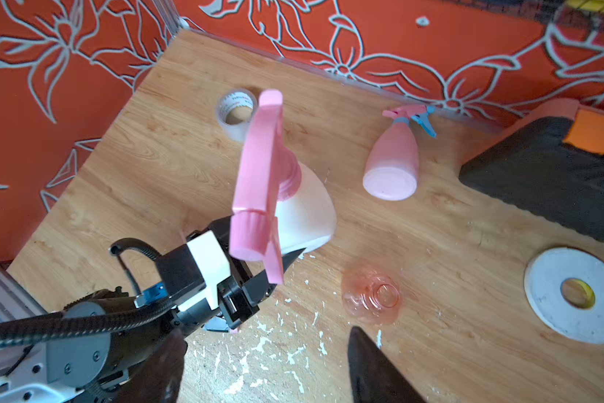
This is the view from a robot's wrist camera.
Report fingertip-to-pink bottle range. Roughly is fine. About 15 inches
